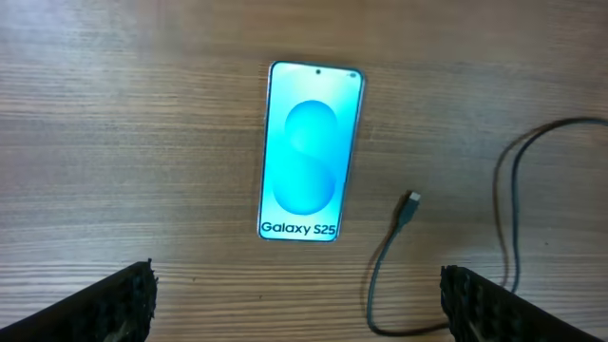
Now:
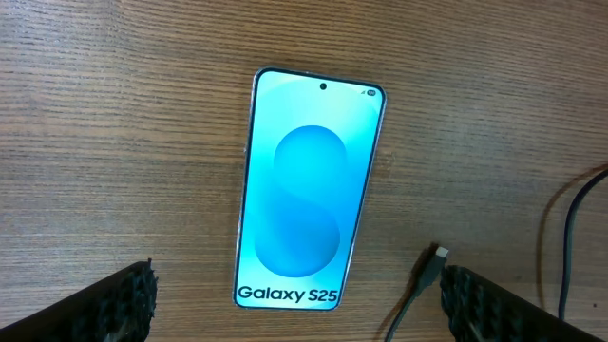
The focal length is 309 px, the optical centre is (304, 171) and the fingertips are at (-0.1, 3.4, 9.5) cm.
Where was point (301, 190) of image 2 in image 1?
[306, 149]
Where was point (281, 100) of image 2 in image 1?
[289, 83]
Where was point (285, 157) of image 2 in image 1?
[293, 124]
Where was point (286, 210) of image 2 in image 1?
[295, 163]
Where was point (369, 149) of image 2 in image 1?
[353, 117]
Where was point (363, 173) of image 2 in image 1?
[349, 135]
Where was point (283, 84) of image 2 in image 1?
[290, 71]
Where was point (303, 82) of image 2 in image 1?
[303, 69]
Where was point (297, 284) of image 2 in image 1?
[305, 220]
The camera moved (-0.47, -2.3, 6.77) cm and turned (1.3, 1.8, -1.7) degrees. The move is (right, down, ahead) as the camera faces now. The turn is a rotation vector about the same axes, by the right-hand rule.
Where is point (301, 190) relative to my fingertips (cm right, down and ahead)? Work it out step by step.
Match in image 1: (306, 149)
Lens distortion: small
Without the rotation = (306, 149) rotated by (-1.3, -1.8, 1.7) degrees = (297, 156)
Disparity in y = 156 - 190 = -34 px
Pixels from centre = 156 - 171 = -15 px
Depth = (focal length × move down - pixels from centre × move ahead) / disparity = (309 × (-2.3) - (-15) × 6.77) / (-34) = (-710.7 - (-101.55)) / (-34) = -609.15 / (-34) = 17.9 cm
Right of the camera = (x - centre x) × depth / focal length = (301 - 304) × 17.9 / 309 = -0.2 cm
Down from the camera = (y - centre y) × depth / focal length = (190 - 171) × 17.9 / 309 = 1.1 cm
Offset = (right, down, depth) - fingertips = (-0.2, 1.1, 17.9) - (-0.1, 3.4, 9.5) = (-0.1, -2.3, 8.4) cm
Between the fingers? no
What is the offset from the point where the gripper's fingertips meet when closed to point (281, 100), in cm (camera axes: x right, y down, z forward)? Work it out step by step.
Match in image 1: (289, 83)
Lens distortion: small
Without the rotation = (289, 83) rotated by (-1.3, -1.8, 1.7) degrees = (282, 90)
Disparity in y = 90 - 100 = -10 px
Pixels from centre = 90 - 171 = -81 px
Depth = (focal length × move down - pixels from centre × move ahead) / disparity = (309 × (-2.3) - (-81) × 6.77) / (-10) = (-710.7 - (-548.37)) / (-10) = -162.33 / (-10) = 16.2 cm
Right of the camera = (x - centre x) × depth / focal length = (281 - 304) × 16.2 / 309 = -1.2 cm
Down from the camera = (y - centre y) × depth / focal length = (100 - 171) × 16.2 / 309 = -3.7 cm
Offset = (right, down, depth) - fingertips = (-1.2, -3.7, 16.2) - (-0.1, 3.4, 9.5) = (-1.1, -7.1, 6.7) cm
Between the fingers? no
